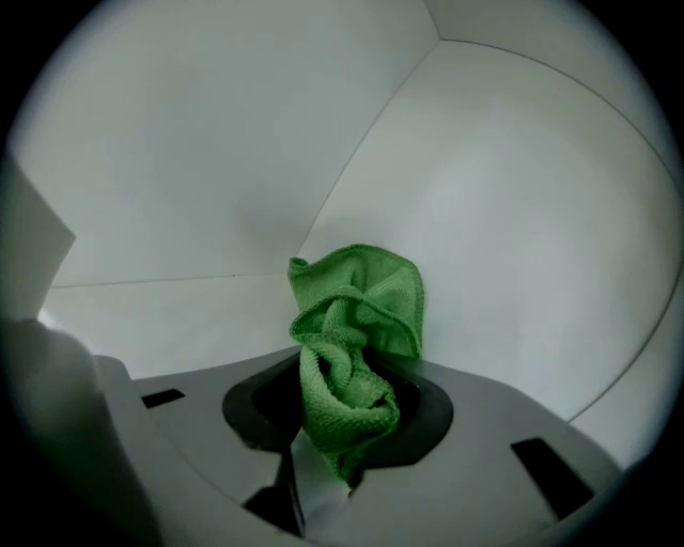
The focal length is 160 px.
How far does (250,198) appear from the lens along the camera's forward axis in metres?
0.097

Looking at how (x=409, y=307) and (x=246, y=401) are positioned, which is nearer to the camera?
(x=246, y=401)

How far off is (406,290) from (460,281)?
0.036m

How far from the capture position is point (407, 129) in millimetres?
88

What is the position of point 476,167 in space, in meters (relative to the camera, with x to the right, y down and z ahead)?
(0.075, -0.058, 0.066)

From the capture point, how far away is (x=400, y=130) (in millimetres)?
92

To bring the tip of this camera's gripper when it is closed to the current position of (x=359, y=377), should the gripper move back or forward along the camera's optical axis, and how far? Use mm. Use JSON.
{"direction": "back", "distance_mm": 24}

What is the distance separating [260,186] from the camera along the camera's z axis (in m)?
0.095

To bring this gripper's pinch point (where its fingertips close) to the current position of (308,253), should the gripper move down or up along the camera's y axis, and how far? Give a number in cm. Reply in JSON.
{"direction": "up", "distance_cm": 6.9}

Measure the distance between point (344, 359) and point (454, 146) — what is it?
0.144 meters

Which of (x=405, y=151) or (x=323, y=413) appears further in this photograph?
(x=405, y=151)

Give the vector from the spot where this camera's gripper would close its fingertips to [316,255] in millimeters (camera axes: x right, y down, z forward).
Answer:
(-16, -66, 38)

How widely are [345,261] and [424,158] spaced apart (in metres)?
0.088

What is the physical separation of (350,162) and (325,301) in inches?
4.43

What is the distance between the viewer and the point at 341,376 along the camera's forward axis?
84mm

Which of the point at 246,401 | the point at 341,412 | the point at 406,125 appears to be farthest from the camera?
the point at 406,125

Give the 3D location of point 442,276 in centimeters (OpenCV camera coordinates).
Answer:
(5.6, 0.4, 8.2)

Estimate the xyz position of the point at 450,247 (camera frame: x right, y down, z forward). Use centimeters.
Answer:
(6.0, -1.3, 7.9)

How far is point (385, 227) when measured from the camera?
10.4 centimetres

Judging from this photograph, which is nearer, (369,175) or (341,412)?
(341,412)

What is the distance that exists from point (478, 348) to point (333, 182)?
15.6 cm

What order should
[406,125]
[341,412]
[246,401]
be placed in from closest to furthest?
[246,401] → [341,412] → [406,125]

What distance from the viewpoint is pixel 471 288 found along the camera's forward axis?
2.84 inches

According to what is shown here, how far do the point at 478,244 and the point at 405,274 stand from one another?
1.93 inches

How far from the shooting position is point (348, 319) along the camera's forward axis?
0.100 meters

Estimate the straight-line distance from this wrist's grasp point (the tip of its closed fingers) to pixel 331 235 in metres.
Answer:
0.086

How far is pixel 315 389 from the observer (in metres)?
0.075
